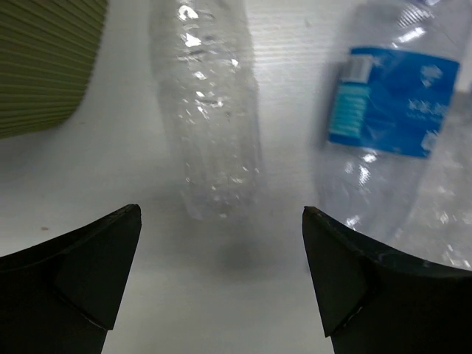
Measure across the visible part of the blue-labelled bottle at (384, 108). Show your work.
Actual span ≈ 7.1 cm
Endpoints: (335, 95), (442, 124)
Span in pixels = √((442 − 335)² + (124 − 95)²) = 111 px
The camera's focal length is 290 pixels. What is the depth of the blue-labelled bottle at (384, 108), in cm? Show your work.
Depth = focal length × actual span / span in pixels = 290 × 7.1 / 111 = 18.5 cm
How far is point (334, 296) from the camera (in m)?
0.10
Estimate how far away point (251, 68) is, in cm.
22.2
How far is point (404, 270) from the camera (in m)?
0.07
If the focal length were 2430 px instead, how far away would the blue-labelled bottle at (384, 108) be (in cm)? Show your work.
Depth = focal length × actual span / span in pixels = 2430 × 7.1 / 111 = 155.4 cm
